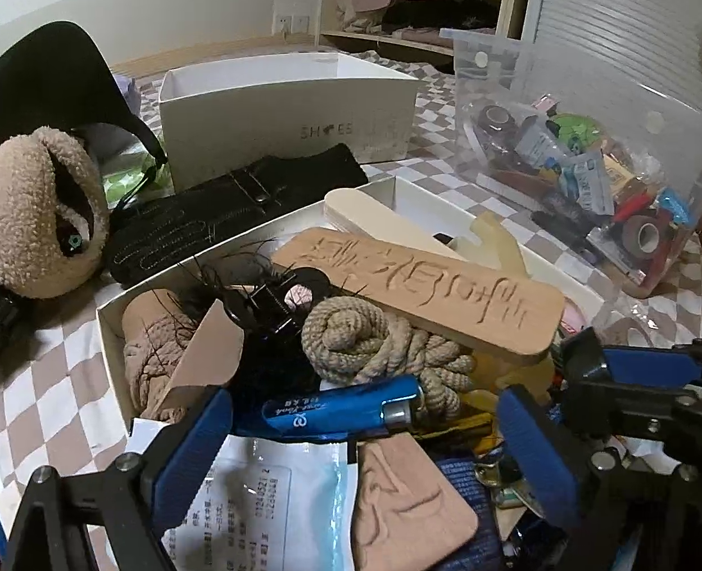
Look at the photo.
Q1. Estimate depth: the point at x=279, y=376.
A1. Roughly 15.5 centimetres from the viewpoint.

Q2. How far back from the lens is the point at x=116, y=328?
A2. Depth: 18.1 centimetres.

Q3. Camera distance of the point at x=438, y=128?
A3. Around 56.8 centimetres.

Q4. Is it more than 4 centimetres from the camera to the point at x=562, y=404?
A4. yep

